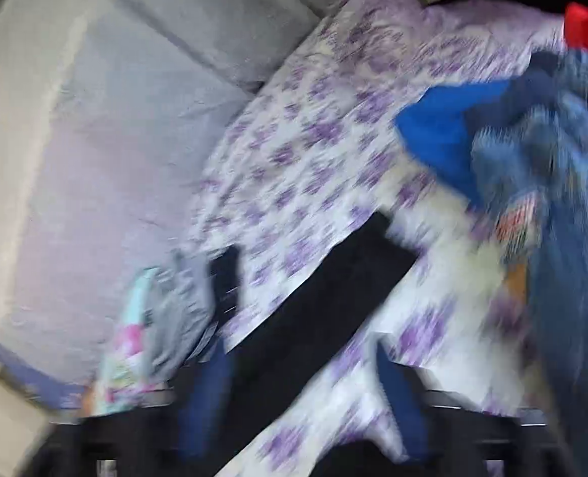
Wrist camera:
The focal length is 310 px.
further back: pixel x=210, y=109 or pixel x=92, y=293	Pixel x=92, y=293.
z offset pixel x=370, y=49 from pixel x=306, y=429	0.252m.
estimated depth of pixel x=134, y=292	0.818m.
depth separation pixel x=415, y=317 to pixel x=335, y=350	0.044m.
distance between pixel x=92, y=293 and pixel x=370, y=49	1.060m.
